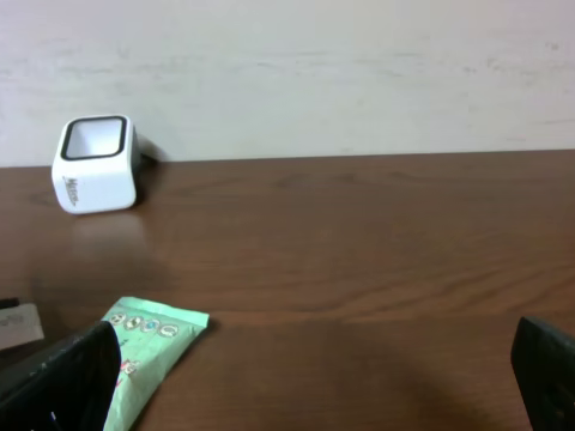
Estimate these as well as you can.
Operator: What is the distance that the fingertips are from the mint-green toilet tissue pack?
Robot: 21.7 cm
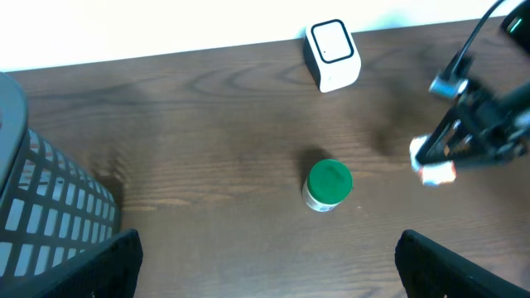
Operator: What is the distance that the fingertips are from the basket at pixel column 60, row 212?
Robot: 29.7 cm
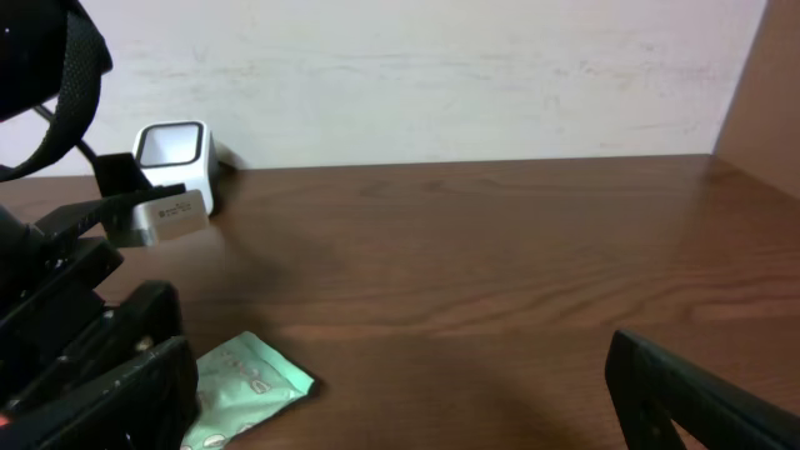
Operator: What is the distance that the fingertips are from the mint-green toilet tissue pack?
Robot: 20.9 cm
